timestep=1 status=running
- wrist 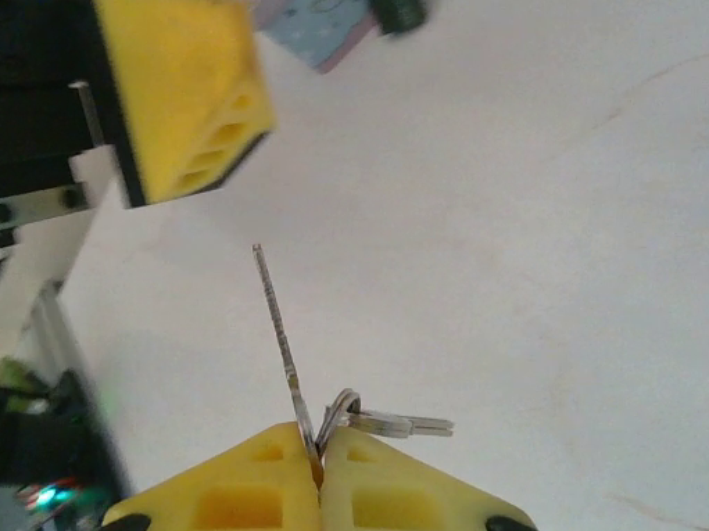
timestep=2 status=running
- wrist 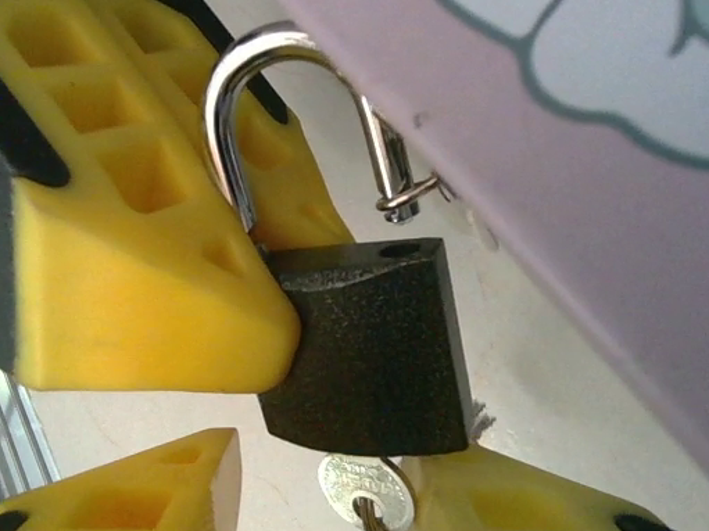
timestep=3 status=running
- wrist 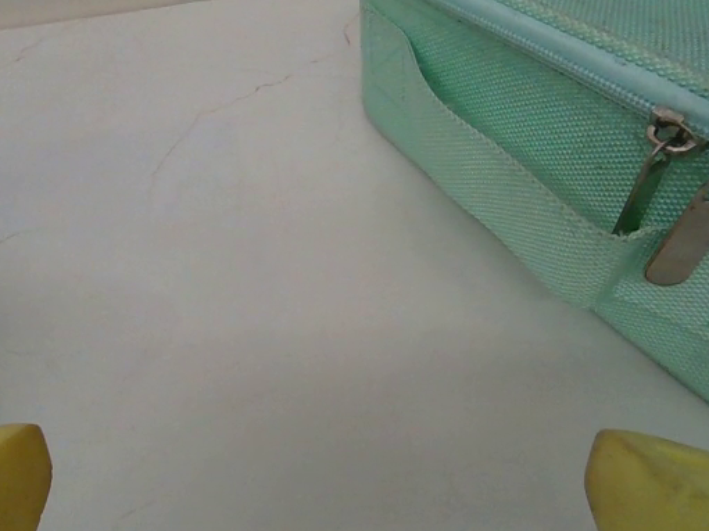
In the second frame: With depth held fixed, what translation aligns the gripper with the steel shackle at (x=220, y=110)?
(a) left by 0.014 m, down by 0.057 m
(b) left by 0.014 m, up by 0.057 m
b
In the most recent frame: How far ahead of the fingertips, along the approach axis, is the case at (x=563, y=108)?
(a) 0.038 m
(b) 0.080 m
b
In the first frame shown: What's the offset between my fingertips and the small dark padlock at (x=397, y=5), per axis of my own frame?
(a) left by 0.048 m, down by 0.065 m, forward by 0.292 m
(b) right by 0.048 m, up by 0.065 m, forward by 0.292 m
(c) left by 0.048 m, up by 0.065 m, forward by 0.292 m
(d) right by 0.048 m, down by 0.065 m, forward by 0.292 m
b
